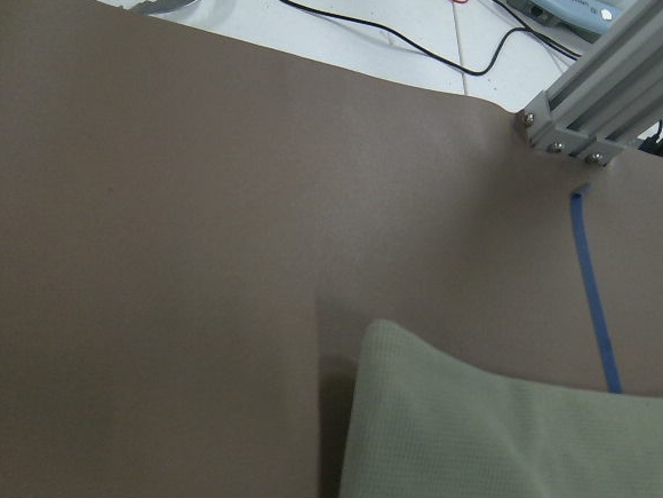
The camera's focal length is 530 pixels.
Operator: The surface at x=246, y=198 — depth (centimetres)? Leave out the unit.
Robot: 27.1
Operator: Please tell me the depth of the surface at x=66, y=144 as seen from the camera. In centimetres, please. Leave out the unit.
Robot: 25.0
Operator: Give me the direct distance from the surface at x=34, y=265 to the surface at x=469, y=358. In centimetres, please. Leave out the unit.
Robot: 20.8
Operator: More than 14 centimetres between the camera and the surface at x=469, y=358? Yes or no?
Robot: Yes
